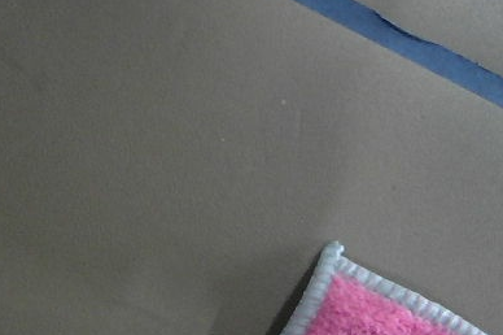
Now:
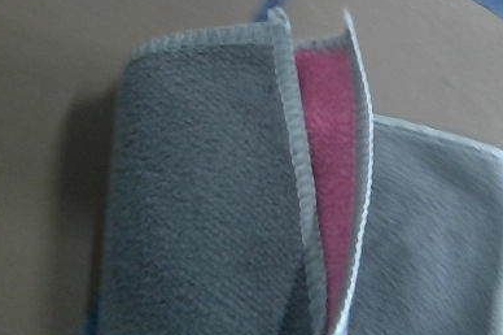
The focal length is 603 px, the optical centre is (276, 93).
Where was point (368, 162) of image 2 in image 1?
out of view
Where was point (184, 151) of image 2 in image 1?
out of view
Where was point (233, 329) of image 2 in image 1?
out of view
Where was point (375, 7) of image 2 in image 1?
out of view
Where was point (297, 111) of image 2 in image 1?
out of view
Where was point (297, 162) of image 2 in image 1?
out of view
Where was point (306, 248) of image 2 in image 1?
out of view
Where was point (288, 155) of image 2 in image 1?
out of view
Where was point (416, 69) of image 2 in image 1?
out of view
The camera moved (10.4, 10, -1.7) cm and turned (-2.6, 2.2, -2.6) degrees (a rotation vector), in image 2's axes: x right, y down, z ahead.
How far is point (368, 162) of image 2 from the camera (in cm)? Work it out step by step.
Same point in image 1: out of view, so can't triangulate
Depth by eye: about 18.5 cm
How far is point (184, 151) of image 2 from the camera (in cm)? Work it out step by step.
Same point in image 1: out of view, so can't triangulate
Depth by eye: about 19.3 cm
